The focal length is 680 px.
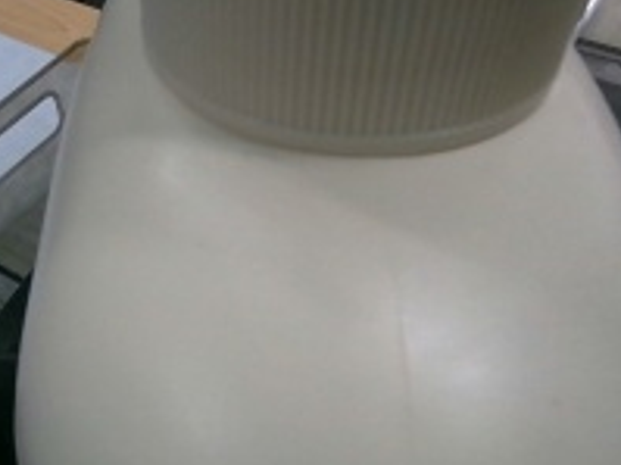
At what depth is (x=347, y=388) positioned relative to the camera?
2.39 inches

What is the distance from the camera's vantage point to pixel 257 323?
63 millimetres

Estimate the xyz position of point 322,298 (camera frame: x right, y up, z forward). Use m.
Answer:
(0.001, -0.006, 0.065)

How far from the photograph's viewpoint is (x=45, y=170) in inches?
15.90

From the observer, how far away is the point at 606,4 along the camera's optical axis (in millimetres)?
1754

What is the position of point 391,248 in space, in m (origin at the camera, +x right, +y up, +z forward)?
(0.008, -0.002, 0.068)

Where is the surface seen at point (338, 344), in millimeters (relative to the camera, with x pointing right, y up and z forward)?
(2, -10, 62)

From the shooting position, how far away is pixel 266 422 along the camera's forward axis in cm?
5.9

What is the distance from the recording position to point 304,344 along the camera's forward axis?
0.06m

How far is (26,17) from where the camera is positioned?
1.869 feet

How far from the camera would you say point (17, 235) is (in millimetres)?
376

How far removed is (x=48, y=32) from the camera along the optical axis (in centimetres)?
55.5
